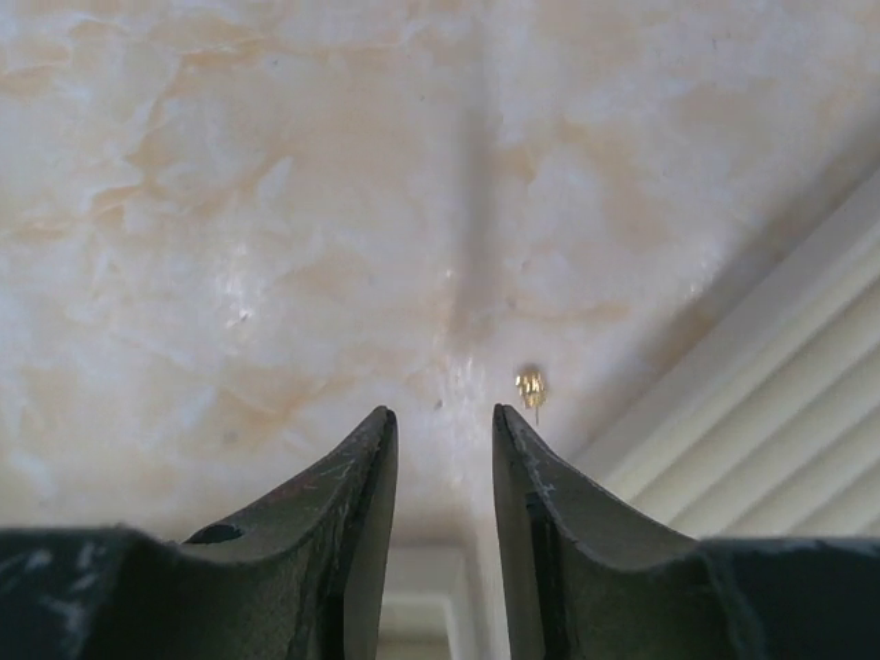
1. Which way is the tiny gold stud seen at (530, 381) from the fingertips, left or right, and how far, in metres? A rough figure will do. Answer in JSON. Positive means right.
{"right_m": 0.03}
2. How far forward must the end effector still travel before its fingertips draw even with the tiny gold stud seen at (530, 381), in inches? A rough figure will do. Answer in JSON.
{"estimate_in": 2}
